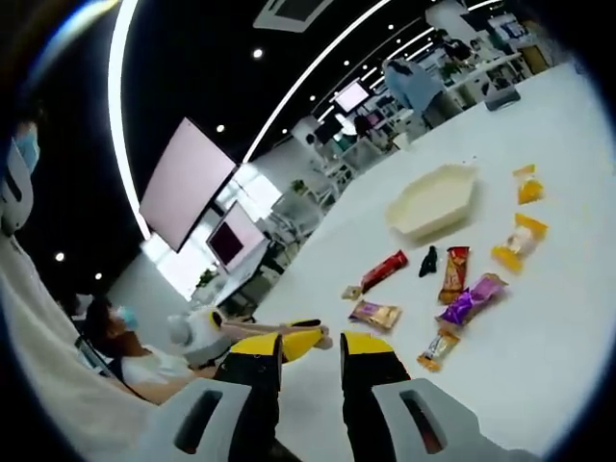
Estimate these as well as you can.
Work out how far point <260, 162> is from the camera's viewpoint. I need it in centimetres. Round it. 489 cm
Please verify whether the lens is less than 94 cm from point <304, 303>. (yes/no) yes
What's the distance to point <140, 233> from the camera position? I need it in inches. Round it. 125 in
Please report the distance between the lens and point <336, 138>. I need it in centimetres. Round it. 364 cm
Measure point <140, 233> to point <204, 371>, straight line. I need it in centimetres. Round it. 463 cm
